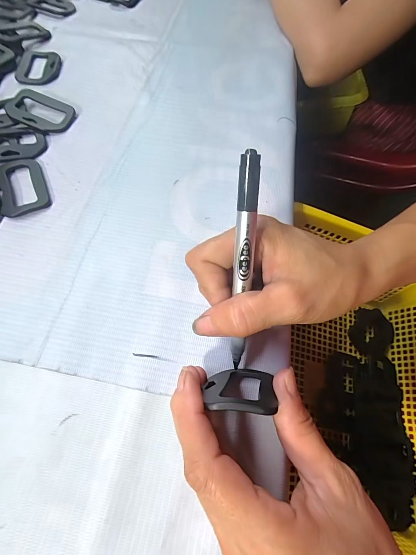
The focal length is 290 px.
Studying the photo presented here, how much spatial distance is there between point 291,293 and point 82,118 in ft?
0.930

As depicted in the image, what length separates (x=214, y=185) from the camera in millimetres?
262

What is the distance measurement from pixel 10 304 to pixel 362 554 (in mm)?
237

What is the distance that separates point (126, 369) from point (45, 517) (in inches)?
3.28

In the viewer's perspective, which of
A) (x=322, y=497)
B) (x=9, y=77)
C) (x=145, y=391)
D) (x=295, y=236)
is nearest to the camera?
(x=322, y=497)

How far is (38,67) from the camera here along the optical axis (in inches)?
12.91

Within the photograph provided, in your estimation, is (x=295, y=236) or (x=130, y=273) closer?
(x=295, y=236)

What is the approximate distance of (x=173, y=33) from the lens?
37.0 centimetres

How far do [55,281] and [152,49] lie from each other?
0.316 metres

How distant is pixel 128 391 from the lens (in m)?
0.183

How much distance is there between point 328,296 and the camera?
5.93 inches

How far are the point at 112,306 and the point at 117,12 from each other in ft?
1.398

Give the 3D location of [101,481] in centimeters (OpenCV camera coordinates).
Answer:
(-6.0, 11.5, 16.3)

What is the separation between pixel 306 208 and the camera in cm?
29.7

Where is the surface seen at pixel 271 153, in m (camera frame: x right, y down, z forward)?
(0.061, -0.119, 0.278)

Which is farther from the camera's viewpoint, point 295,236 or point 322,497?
point 295,236

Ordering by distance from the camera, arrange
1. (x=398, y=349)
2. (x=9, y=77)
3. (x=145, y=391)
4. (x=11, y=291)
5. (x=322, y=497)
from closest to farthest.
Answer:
1. (x=322, y=497)
2. (x=145, y=391)
3. (x=11, y=291)
4. (x=9, y=77)
5. (x=398, y=349)

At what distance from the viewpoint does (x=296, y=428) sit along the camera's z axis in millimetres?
136

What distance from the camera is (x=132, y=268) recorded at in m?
0.223

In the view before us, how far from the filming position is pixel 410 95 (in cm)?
55.9

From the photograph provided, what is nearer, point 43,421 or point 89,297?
point 43,421

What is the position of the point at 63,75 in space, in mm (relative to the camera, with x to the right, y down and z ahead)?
(-159, -223, 319)

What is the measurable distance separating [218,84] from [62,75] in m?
0.173
